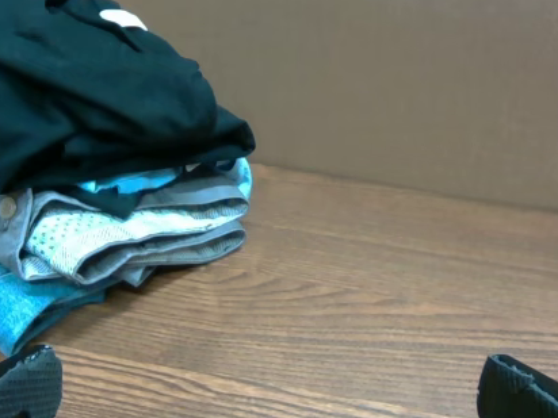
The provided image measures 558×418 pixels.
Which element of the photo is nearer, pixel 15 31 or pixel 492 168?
pixel 15 31

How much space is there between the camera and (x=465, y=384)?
0.321 metres

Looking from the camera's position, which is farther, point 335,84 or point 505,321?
point 335,84

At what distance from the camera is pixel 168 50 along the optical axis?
34.2 cm

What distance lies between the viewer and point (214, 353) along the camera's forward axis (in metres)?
0.316

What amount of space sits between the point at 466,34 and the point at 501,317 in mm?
316

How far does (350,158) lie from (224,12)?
246mm

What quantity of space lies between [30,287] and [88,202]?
6.7 cm

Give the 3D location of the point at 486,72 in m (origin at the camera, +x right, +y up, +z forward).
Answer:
(0.246, 0.162, 0.524)

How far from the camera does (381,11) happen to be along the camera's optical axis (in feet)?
1.650

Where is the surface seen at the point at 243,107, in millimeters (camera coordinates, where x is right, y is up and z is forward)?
(-48, 135, 588)

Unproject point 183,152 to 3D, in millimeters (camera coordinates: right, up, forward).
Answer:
(-73, 44, 339)

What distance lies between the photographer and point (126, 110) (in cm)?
28.5

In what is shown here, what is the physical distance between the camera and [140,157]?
31.9 cm

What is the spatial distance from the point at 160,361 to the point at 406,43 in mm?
436

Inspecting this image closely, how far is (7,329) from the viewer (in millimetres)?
270

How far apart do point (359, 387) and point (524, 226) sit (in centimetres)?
37.9

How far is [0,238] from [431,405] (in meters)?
0.309

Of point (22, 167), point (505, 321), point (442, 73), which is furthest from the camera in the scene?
point (442, 73)

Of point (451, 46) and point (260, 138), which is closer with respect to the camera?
point (451, 46)

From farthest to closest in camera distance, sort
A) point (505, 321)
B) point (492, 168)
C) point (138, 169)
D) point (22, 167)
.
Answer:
1. point (492, 168)
2. point (505, 321)
3. point (138, 169)
4. point (22, 167)

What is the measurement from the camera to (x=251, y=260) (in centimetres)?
42.4

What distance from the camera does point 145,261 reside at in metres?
0.330
